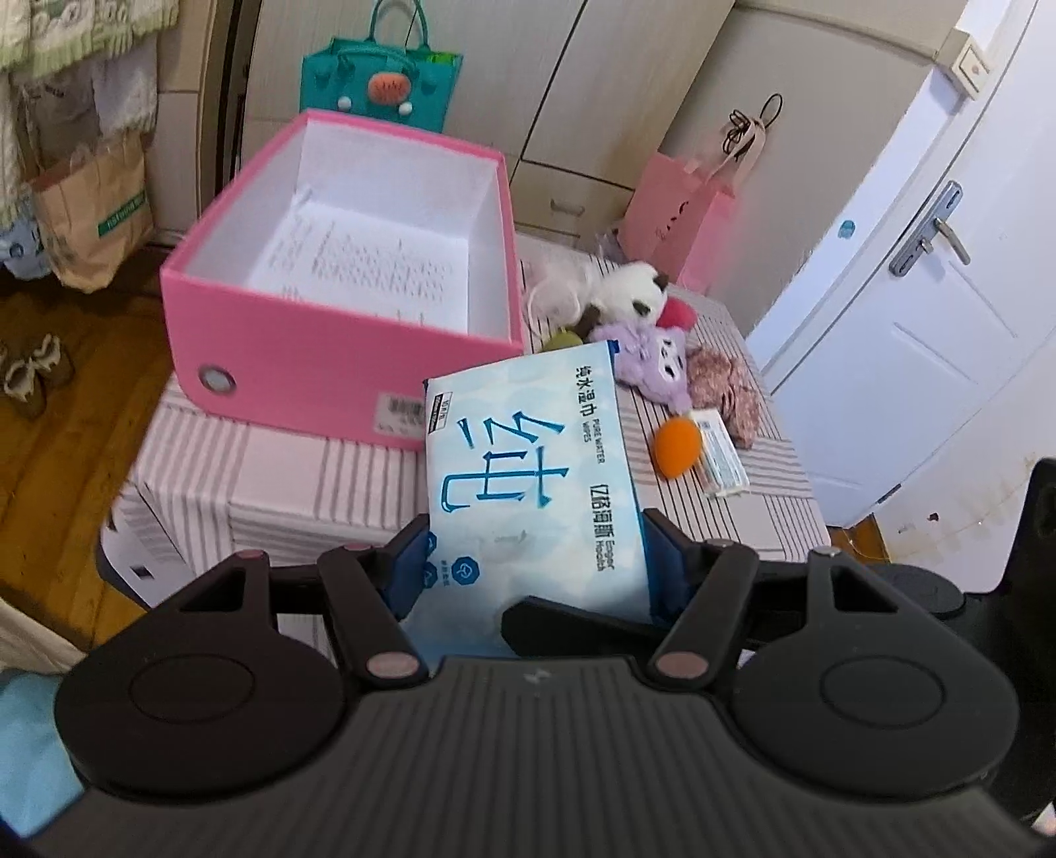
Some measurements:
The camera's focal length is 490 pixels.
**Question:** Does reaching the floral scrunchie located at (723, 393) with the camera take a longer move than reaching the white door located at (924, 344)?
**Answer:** no

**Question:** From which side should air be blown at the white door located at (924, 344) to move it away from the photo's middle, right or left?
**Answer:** left

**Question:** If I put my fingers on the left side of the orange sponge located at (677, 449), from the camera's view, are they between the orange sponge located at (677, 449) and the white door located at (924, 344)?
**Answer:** no

